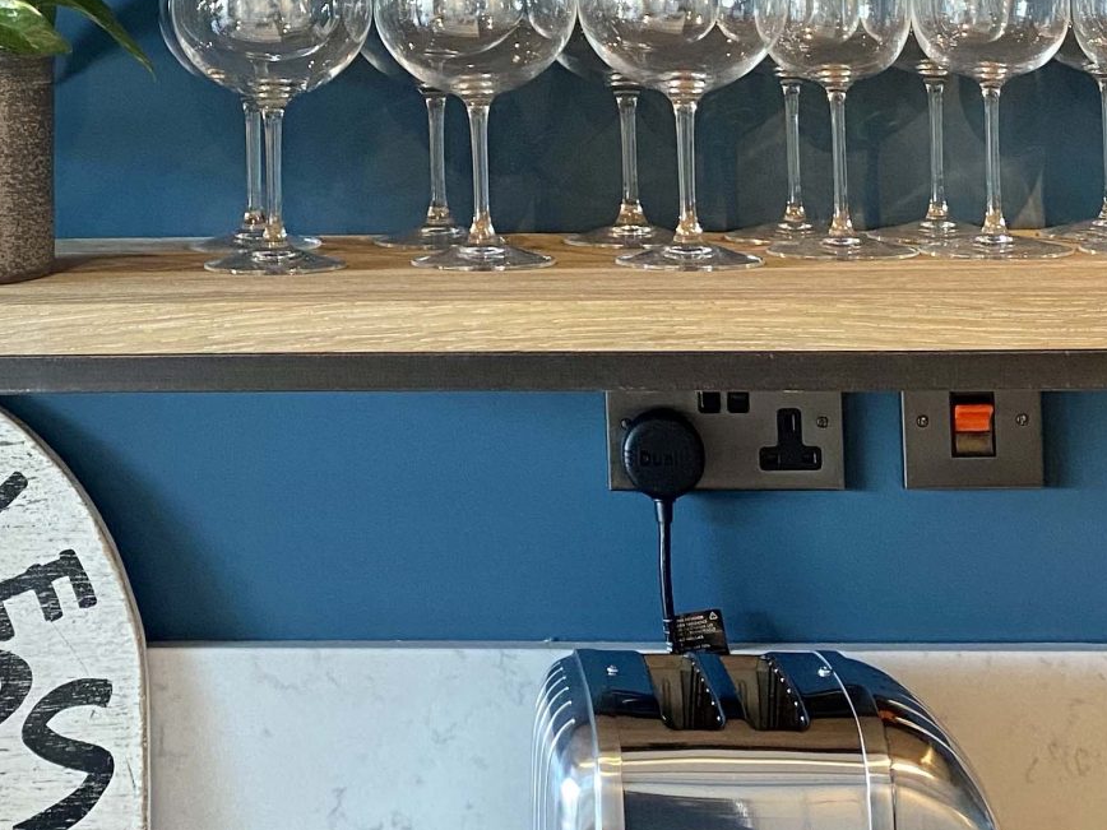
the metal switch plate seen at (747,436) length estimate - 0.5 feet.
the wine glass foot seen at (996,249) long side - 0.3 feet.
